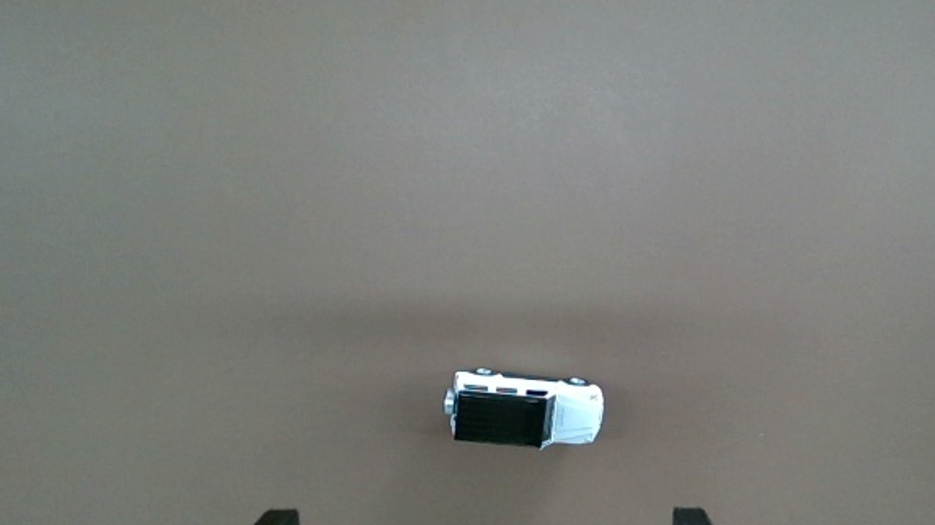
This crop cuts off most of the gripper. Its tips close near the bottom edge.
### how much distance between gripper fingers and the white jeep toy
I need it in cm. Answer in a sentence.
The gap between the jaw tips and the white jeep toy is about 34 cm.

